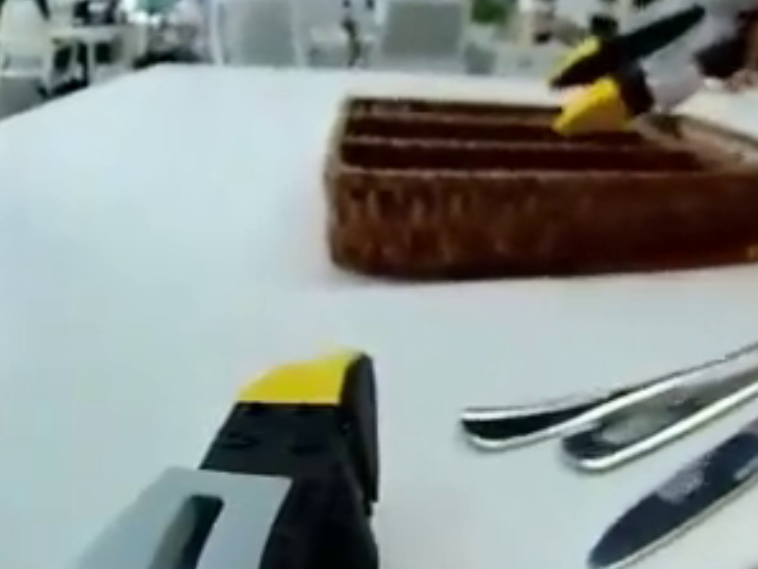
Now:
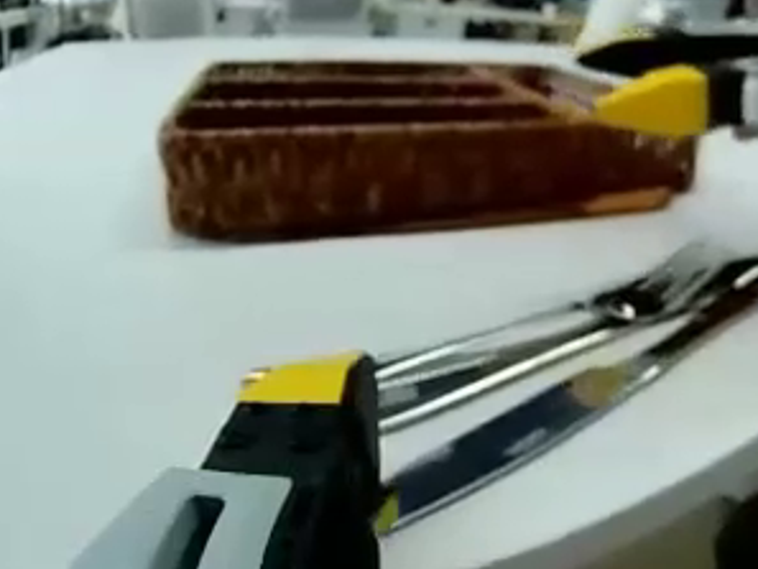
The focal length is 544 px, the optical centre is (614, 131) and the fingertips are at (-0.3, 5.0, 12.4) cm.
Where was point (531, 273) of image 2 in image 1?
[707, 316]
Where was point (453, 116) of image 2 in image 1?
[619, 163]
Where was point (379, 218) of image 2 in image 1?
[553, 261]
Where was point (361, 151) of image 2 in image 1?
[541, 196]
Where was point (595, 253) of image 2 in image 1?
out of view
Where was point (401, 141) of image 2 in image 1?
[581, 187]
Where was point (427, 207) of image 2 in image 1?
[601, 252]
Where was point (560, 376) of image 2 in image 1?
out of view
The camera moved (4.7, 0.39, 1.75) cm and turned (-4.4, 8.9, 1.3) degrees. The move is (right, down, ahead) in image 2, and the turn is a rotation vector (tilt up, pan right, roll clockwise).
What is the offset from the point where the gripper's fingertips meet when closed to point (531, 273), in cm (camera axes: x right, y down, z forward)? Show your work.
Same point in image 1: (707, 316)
Lens distortion: too large to triangulate
Estimated depth: about 24.3 cm
Right of the camera: about -3.8 cm
Down from the camera: about 6.5 cm
From the fingertips = (right, down, depth) - fingertips = (-3.8, 6.5, 24.3) - (-0.3, 5.0, 12.4) = (-3.5, 1.5, 11.9) cm
Is that point where the fingertips would close? no
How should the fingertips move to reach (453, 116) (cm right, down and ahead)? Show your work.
Same point in image 1: (619, 163)
Lens distortion: too large to triangulate
Estimated depth: about 36.1 cm
Right of the camera: about -11.1 cm
Down from the camera: about -1.1 cm
From the fingertips = (right, down, depth) - fingertips = (-11.1, -1.1, 36.1) - (-0.3, 5.0, 12.4) = (-10.8, -6.1, 23.7) cm
Is that point where the fingertips would close? no
